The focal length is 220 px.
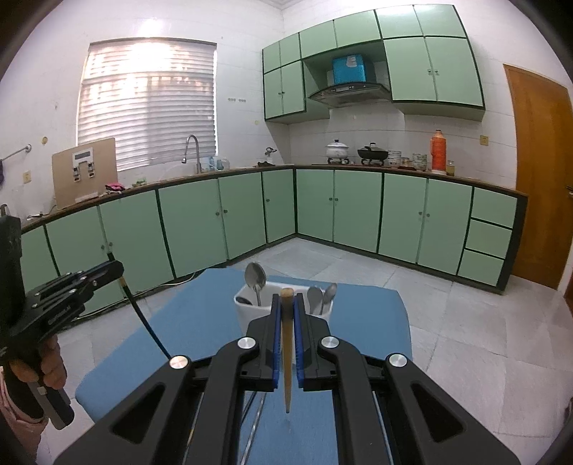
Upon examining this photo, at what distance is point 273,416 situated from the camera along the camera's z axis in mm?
246

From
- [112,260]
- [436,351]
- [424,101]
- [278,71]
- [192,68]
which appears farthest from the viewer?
[278,71]

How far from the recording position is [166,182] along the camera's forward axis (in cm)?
130.9

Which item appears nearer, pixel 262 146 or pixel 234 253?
pixel 234 253

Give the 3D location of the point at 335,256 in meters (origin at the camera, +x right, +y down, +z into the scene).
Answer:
(0.441, 0.111, 1.934)

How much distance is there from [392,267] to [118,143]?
8.405ft

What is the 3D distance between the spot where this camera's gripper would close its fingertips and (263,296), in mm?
260

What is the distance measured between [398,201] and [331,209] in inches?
25.97

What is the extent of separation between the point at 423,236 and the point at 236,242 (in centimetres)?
152.3

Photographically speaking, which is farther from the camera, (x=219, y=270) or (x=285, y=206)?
(x=285, y=206)

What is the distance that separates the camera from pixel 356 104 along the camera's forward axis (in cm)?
196.0

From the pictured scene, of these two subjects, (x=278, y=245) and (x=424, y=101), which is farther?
(x=278, y=245)

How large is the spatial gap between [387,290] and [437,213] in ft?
3.951

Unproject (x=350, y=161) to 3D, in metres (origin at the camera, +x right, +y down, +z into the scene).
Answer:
(0.716, -0.929, 2.266)

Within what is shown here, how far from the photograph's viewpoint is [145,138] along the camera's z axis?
1500mm

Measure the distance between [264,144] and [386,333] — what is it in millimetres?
2546

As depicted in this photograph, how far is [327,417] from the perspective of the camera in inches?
9.43

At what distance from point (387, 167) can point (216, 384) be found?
1900mm

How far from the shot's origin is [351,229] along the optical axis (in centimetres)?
193.2

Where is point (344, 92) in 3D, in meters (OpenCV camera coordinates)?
(0.525, -1.372, 1.599)

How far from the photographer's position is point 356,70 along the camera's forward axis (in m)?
1.536

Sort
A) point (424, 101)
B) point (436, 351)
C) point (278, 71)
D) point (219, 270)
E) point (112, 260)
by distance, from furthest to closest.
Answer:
point (278, 71) > point (424, 101) > point (436, 351) > point (219, 270) > point (112, 260)

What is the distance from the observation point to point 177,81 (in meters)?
1.508

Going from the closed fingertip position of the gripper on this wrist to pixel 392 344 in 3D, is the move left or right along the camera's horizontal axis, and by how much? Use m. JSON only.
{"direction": "right", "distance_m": 0.205}

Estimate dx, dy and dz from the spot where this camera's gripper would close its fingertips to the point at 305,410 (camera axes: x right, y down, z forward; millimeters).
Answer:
(27, 207, 126)

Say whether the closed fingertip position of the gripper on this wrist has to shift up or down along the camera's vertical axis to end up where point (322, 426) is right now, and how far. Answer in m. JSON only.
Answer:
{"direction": "down", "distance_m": 0.217}

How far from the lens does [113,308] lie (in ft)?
3.906
